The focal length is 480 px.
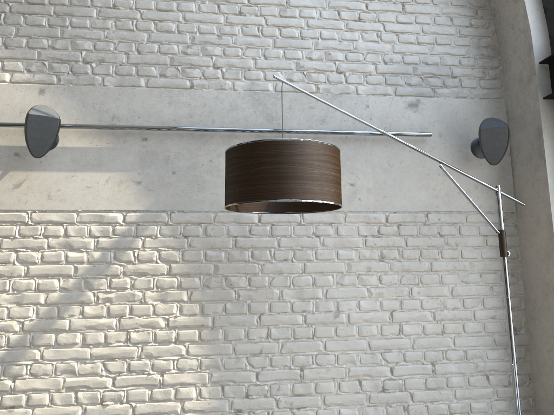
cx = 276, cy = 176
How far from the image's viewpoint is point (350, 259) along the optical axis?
300 centimetres

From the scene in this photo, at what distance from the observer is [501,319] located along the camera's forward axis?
3058 millimetres

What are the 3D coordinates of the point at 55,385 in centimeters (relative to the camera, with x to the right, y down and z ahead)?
(-123, 117, 267)

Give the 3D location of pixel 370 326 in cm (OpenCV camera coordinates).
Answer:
(58, 92, 294)

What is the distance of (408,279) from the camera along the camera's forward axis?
3025 millimetres

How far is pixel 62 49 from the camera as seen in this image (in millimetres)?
3022

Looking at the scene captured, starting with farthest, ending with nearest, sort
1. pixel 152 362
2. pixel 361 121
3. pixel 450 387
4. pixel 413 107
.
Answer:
pixel 413 107 → pixel 450 387 → pixel 152 362 → pixel 361 121

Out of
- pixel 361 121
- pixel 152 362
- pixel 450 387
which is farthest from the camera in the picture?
pixel 450 387

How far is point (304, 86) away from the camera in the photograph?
3.17 m

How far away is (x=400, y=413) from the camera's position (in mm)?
2874

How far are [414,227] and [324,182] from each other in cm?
125

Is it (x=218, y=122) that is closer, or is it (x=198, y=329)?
(x=198, y=329)

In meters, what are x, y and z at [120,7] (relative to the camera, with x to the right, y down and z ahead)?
(-1.01, -1.09, 3.10)

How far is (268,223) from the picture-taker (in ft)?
9.79

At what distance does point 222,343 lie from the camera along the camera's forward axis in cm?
283

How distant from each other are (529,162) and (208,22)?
2276 mm

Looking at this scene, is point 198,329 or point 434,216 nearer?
point 198,329

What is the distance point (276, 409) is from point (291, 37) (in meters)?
2.34

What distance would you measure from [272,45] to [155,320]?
1.89m

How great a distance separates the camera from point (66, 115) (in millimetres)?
2944

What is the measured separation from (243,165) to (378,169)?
1.31m

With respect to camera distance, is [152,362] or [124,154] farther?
[124,154]

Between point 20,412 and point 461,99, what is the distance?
3311 mm
